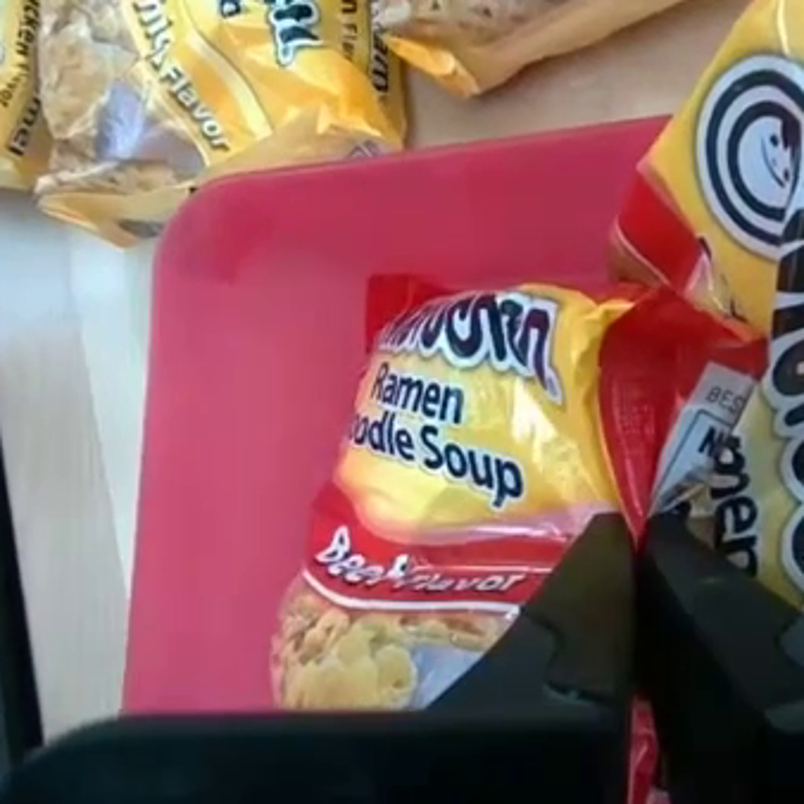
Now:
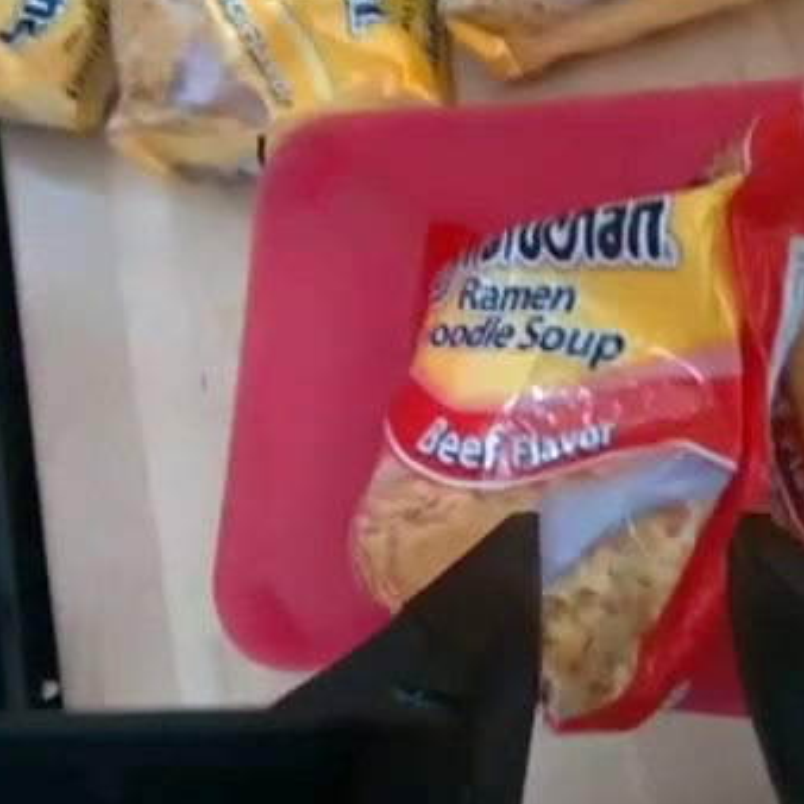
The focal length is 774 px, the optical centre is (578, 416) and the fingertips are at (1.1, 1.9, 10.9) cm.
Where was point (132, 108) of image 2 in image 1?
[59, 166]
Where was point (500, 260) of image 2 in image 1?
[409, 345]
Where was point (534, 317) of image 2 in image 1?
[431, 428]
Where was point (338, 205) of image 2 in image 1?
[261, 270]
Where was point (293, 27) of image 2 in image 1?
[218, 61]
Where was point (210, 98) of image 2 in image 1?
[137, 150]
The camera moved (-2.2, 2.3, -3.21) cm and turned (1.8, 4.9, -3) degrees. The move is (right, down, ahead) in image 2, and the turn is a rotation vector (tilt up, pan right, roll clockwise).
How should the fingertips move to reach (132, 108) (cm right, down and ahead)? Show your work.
In image 1: (59, 166)
Lens distortion: small
With the camera's turn undone = (59, 166) rotated by (-1.8, -4.9, 3) degrees = (-22, 148)
Disparity in x = -22 - 132 = -154 px
Pixels from centre = -22 - 578 = -600 px
Depth = (focal length × move right - pixels from centre × move ahead) / disparity = (774 × (-2.2) - (-600) × (-3.21)) / (-154) = (-1702.8 - 1926) / (-154) = -3628.8 / (-154) = 23.6 cm
Right of the camera ≈ -13.8 cm
Down from the camera ≈ -9.5 cm
From the fingertips = (right, down, depth) - fingertips = (-13.8, -9.5, 23.6) - (1.1, 1.9, 10.9) = (-14.9, -11.4, 12.7) cm
Between the fingers? no
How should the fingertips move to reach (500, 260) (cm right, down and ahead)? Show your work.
In image 1: (409, 345)
Lens distortion: small
With the camera's turn undone = (409, 345) rotated by (-1.8, -4.9, 3) degrees = (342, 357)
Disparity in x = 342 - 500 = -158 px
Pixels from centre = 342 - 578 = -236 px
Depth = (focal length × move right - pixels from centre × move ahead) / disparity = (774 × (-2.2) - (-236) × (-3.21)) / (-158) = (-1702.8 - 757.56) / (-158) = -2460.36 / (-158) = 15.6 cm
Right of the camera = (x - centre x) × depth / focal length = (500 - 578) × 15.6 / 774 = -1.6 cm
Down from the camera = (y - centre y) × depth / focal length = (260 - 416) × 15.6 / 774 = -3.1 cm
From the fingertips = (right, down, depth) - fingertips = (-1.6, -3.1, 15.6) - (1.1, 1.9, 10.9) = (-2.7, -5.0, 4.7) cm
Between the fingers? no
